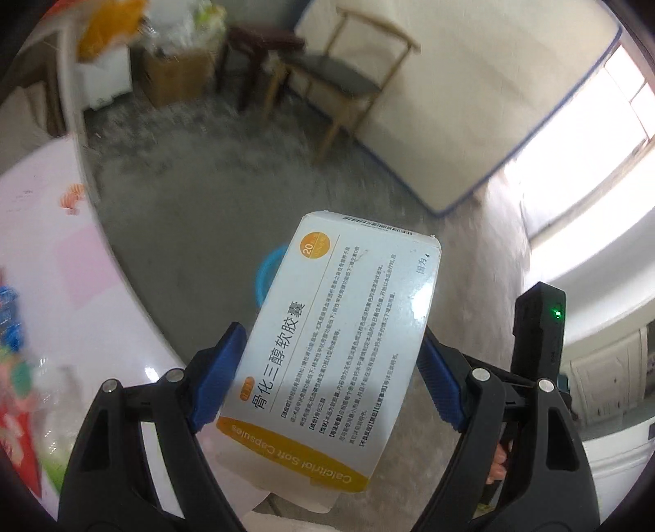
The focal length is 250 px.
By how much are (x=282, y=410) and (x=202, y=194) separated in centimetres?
90.2

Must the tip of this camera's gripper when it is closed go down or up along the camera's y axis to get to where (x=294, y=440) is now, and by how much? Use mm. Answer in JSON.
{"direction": "down", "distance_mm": 35}

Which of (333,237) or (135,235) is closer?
(333,237)

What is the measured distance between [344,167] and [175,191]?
79.5 centimetres

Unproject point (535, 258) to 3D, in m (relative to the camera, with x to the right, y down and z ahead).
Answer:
(1.948, -0.026, 1.789)

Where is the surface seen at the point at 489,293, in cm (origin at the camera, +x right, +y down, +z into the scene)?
(94.7, 19.3, 125.8)

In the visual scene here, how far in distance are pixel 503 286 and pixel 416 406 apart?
3.598ft

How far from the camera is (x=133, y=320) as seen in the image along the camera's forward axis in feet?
0.60

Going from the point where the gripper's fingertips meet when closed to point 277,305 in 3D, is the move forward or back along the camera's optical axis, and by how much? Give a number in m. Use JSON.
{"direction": "back", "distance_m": 0.024}

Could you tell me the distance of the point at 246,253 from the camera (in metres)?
0.79

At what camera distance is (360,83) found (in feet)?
2.79

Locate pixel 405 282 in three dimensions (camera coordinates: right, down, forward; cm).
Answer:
(3.3, 0.9, 10.6)

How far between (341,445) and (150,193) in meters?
0.97

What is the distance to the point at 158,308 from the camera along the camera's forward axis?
1.947 feet

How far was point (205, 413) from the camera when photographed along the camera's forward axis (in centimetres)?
6.7

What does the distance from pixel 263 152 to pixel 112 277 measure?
38.56 inches

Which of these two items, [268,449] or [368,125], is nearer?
[268,449]

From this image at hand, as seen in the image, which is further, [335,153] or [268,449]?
[335,153]

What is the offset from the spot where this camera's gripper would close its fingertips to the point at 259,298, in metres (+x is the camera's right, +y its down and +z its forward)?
(-0.147, 0.044, 0.384)

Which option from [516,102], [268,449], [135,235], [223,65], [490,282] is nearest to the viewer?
[268,449]

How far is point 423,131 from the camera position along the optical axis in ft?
3.59

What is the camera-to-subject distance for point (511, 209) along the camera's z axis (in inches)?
84.12

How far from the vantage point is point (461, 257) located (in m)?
1.28

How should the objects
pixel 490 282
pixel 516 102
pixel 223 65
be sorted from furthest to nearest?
1. pixel 490 282
2. pixel 223 65
3. pixel 516 102

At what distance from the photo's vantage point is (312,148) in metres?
1.17

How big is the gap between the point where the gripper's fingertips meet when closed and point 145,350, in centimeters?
18.2

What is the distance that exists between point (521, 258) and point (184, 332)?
239.8 cm
